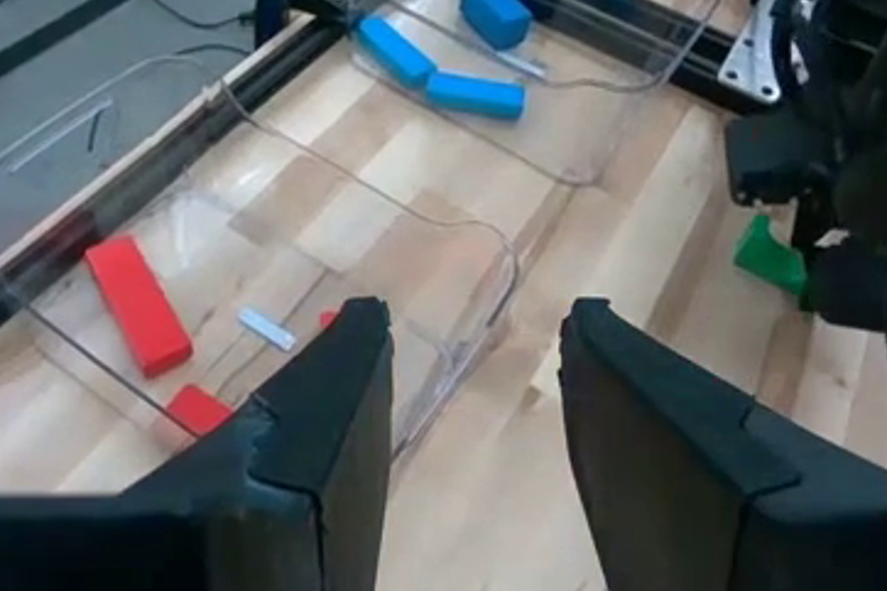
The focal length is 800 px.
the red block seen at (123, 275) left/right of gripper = Left.
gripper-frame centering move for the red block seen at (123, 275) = 18 cm to the left, then 15 cm down.
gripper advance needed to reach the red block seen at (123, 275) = 33 cm.
